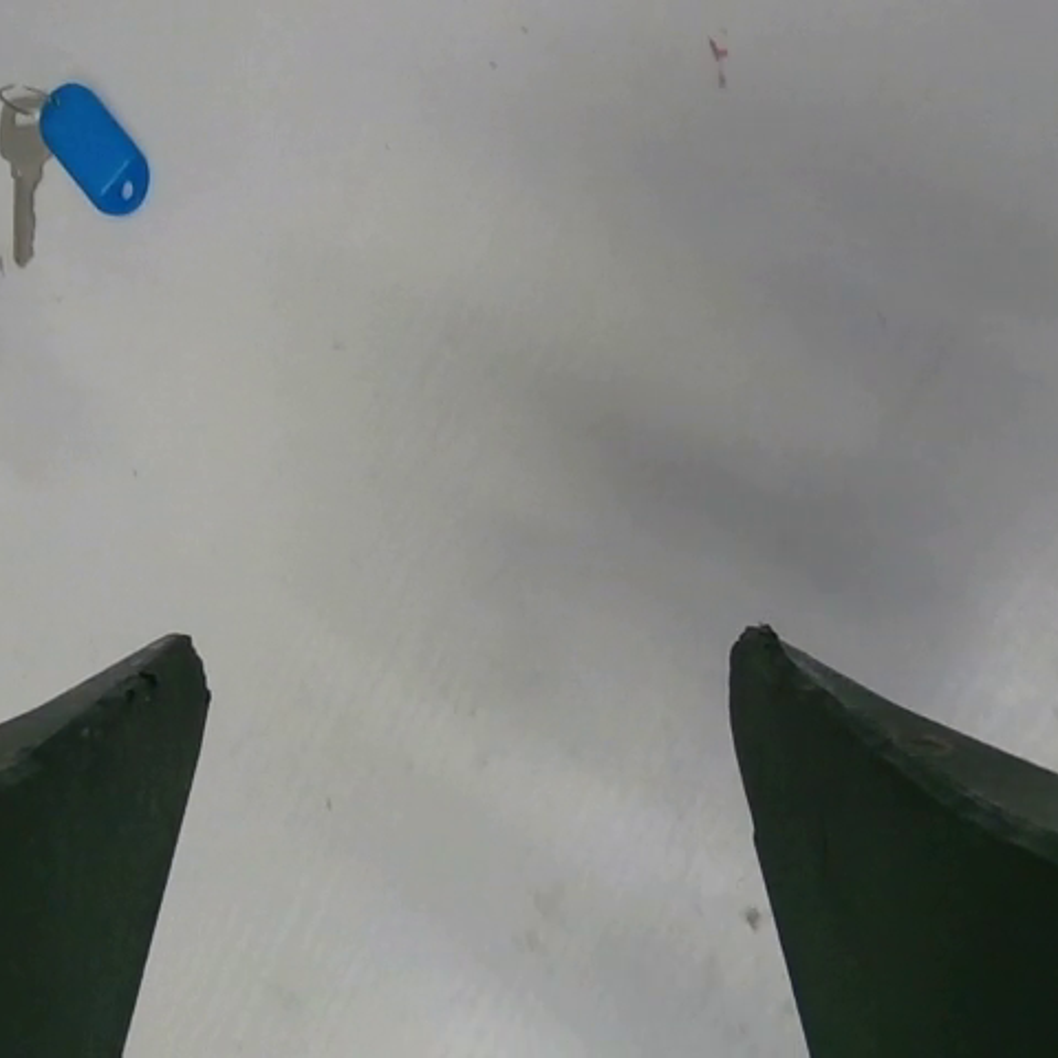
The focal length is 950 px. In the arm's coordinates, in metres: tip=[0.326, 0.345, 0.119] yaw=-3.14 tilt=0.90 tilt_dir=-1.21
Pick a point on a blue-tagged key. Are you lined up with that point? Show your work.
Blue-tagged key: pixel (91, 144)
Where the gripper would land if lowered vertically: (627, 587)
Error right in the picture ≈ -0.165 m
Error up in the picture ≈ 0.130 m
Picture right, in the arm's axes = (cos(yaw), sin(yaw)) = (cos(-3.14), sin(-3.14)) = (-1.000, -0.002)
Picture up, in the arm's axes = (-sin(yaw), cos(yaw)) = (0.002, -1.000)
Move = error right × picture right + error up × picture up = -0.165 × (-1.000, -0.002) + 0.130 × (0.002, -1.000) = (0.165, -0.130) m
New position = tip + move = (0.326, 0.345) + (0.165, -0.130) = (0.491, 0.215) m
Distance to move = √(0.165² + (-0.130)²) = 0.210 m
Lined up (within 0.02 m)? 0.210 ≥ 0.02, so no
